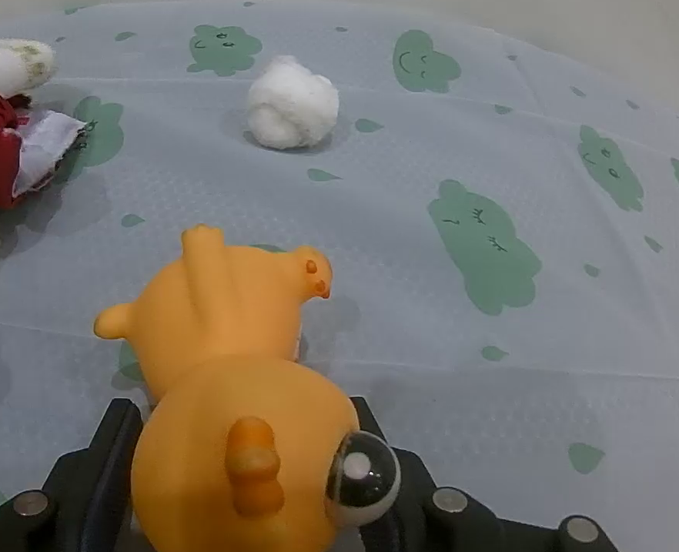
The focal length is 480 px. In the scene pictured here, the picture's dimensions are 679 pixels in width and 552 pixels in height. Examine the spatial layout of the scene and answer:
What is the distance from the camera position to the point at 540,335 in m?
0.160

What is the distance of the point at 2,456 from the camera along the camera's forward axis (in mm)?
103

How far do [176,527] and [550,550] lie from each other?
70 millimetres

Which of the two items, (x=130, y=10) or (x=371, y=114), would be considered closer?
(x=371, y=114)

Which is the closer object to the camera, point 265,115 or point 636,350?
point 636,350

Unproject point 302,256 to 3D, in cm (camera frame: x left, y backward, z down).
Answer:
(1.0, -12.8, -0.5)

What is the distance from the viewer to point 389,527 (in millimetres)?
76

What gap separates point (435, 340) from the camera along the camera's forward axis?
0.152m

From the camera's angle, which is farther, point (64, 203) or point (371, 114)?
point (371, 114)

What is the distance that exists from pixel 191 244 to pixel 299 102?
0.352 ft

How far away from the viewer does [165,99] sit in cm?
21.6

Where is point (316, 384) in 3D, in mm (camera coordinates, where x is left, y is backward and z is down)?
(4, -91, 21)

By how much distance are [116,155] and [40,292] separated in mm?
76

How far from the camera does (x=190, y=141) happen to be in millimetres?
198

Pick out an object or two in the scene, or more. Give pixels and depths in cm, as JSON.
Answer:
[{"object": "counter", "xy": [506, 138], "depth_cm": 23.4}, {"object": "orange rubber toy animal", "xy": [237, 384], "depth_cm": 8.6}, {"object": "white cotton ball", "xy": [292, 112], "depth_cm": 19.3}]

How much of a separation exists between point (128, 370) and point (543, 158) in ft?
0.710

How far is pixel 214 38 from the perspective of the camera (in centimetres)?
25.8

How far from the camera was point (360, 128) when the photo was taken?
220 mm
